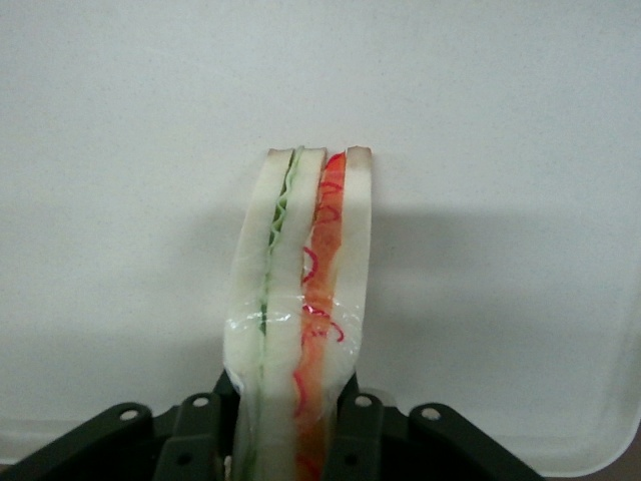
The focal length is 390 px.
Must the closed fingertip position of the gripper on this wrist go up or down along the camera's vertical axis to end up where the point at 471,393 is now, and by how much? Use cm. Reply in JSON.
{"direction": "down", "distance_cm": 3.1}

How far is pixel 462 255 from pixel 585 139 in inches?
3.15

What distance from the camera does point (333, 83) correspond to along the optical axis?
0.577ft

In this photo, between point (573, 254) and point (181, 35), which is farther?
point (573, 254)

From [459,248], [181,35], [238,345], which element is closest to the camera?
[238,345]

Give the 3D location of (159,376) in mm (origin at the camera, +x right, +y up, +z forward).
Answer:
(-89, -71, 209)

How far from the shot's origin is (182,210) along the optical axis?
18.8cm

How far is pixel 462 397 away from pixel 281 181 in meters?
0.16

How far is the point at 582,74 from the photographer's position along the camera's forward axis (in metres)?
0.18

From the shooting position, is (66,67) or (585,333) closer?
(66,67)

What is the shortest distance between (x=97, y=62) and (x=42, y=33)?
24 mm

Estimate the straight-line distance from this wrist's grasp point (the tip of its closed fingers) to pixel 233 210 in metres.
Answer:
0.08

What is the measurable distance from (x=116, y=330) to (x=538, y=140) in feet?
0.76

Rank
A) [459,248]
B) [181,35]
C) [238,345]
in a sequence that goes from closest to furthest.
[238,345] < [181,35] < [459,248]

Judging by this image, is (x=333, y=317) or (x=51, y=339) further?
(x=51, y=339)

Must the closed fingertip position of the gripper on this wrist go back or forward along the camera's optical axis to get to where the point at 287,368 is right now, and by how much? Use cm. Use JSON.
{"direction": "back", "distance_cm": 5.0}

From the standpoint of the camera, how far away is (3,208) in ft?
0.60

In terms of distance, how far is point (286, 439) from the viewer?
0.353 feet

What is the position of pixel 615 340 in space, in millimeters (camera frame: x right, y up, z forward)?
(163, -52, 215)

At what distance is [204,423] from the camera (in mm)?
107

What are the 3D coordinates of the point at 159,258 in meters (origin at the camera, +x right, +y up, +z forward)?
(-0.081, -0.006, 0.193)

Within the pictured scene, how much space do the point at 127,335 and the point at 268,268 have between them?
4.67 inches

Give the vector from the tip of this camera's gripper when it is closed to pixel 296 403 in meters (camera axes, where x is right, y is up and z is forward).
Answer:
(0.005, 0.008, -0.054)

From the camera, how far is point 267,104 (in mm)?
177

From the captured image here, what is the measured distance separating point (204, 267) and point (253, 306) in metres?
0.08

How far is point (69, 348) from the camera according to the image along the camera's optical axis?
20.3 cm

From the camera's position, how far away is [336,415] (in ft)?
0.37
